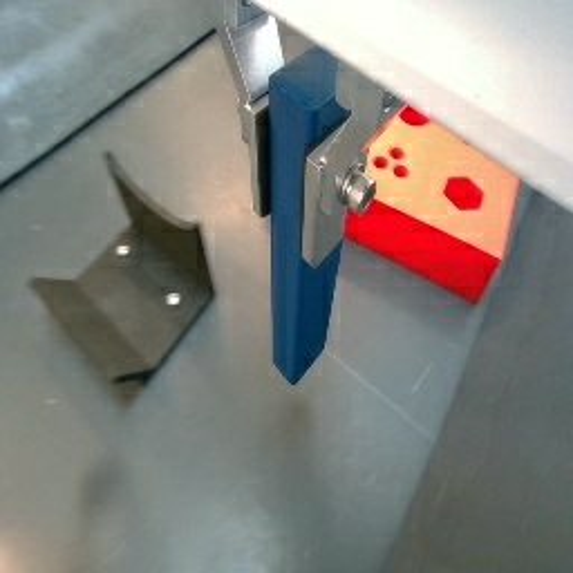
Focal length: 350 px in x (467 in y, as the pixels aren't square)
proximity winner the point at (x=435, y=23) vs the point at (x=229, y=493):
the point at (x=435, y=23)
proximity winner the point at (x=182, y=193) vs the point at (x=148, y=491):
the point at (x=148, y=491)
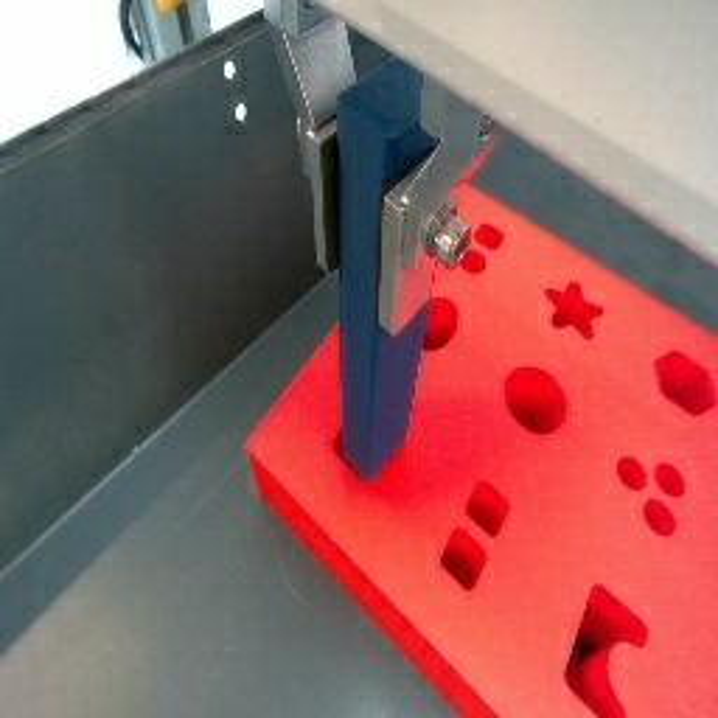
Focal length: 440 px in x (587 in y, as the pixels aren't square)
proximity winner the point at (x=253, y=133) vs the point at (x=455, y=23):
the point at (x=455, y=23)
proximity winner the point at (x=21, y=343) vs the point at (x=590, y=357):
the point at (x=21, y=343)
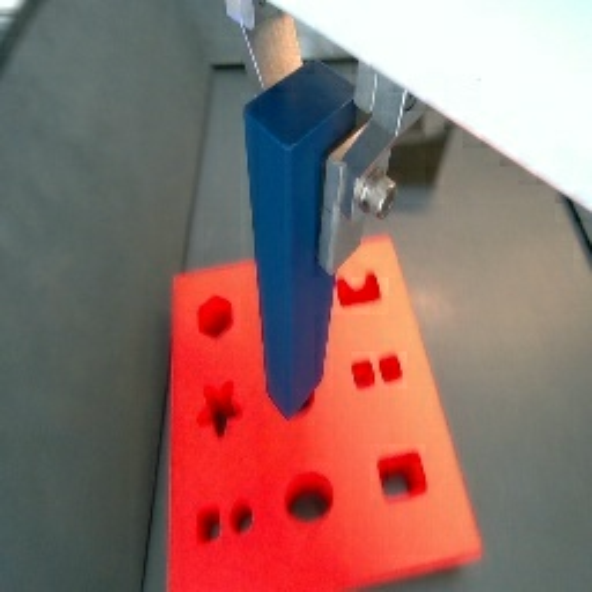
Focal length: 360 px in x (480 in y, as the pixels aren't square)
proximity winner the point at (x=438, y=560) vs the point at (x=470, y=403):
the point at (x=438, y=560)
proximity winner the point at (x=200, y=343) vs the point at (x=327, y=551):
the point at (x=327, y=551)
